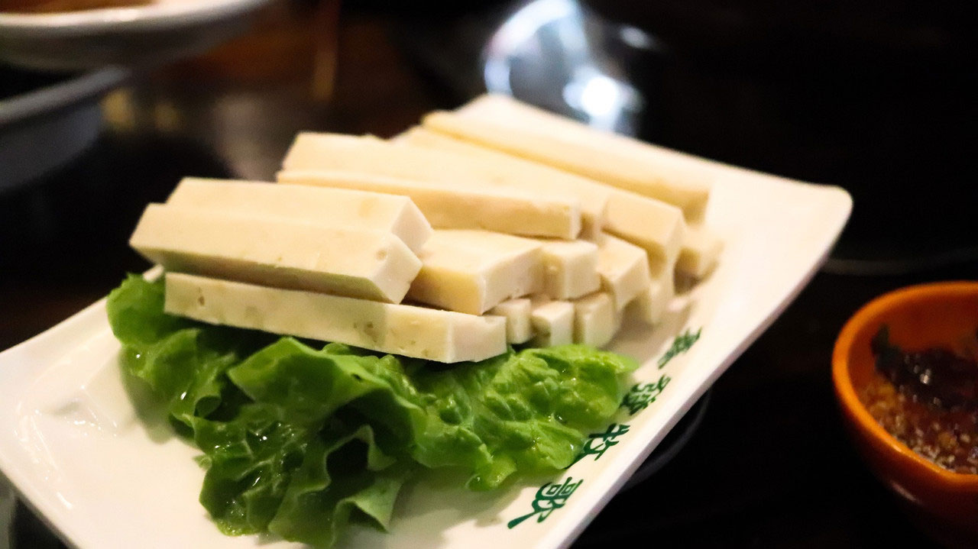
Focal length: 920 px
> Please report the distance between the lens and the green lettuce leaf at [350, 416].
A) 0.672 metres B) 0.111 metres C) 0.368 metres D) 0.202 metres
D
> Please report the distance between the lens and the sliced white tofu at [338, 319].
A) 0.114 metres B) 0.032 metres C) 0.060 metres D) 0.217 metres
D
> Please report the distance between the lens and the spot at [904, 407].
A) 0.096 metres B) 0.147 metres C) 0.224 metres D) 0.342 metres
C
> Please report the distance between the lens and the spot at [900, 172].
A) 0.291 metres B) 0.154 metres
A
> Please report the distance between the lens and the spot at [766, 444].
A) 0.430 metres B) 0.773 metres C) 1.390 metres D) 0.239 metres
D
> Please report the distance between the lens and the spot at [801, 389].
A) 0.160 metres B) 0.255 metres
B
